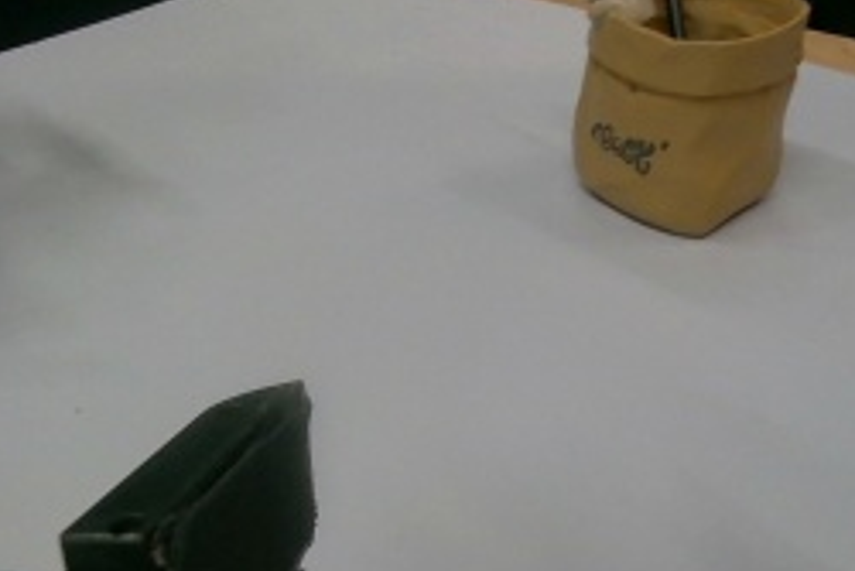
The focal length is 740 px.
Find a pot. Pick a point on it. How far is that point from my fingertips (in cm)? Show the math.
Where the fingertips would meet: at (583, 449), depth: about 11.2 cm
Pot: at (689, 100), depth: about 25.5 cm
Forward = object depth - fingertip depth = 25.5 - 11.2 = 14.3 cm
Right of the fingertips: about 4.8 cm
Down from the fingertips: about -11.0 cm
Total distance = sqrt(forward^2 + right^2 + down^2) = sqrt(14.3^2 + 4.8^2 + (-11.0)^2) = 18.7 cm
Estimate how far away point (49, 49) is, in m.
0.487
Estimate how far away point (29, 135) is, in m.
0.399
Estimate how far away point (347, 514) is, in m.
0.212
